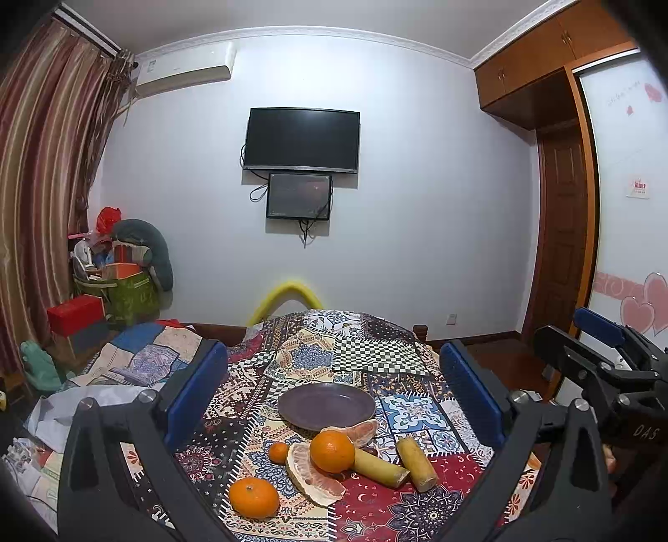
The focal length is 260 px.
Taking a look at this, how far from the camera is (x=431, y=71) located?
150.3cm

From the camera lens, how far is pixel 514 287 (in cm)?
194.0

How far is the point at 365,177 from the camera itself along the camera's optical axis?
162.8 cm

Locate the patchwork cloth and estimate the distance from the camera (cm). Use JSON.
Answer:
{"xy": [400, 358], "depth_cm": 71.0}

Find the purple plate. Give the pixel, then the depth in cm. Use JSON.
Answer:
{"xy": [327, 407], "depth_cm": 47.6}

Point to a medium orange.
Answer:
[253, 497]

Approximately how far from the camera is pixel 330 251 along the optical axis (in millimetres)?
1694

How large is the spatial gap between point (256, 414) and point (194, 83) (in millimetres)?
2130

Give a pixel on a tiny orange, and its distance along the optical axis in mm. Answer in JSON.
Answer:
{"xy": [278, 453], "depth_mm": 309}

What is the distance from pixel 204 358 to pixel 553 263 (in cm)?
246.8

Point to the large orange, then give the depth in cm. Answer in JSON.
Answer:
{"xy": [331, 450], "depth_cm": 28.2}

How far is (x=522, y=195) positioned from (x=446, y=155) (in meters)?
0.87

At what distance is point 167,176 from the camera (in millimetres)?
1463

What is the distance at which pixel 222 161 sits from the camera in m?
1.50

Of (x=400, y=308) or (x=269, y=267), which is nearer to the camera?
(x=269, y=267)

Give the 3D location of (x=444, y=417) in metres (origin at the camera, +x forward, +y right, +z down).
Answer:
(0.438, 0.231, 0.314)

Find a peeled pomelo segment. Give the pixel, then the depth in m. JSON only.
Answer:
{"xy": [355, 431], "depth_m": 0.371}

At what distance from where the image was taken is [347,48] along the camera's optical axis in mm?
1416

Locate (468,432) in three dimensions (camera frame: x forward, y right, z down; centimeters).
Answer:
(37.6, 26.2, 32.2)

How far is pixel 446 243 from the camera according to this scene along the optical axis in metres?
1.77

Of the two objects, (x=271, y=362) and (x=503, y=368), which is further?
(x=503, y=368)

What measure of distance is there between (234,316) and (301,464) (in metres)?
1.56

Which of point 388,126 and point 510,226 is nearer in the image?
point 388,126
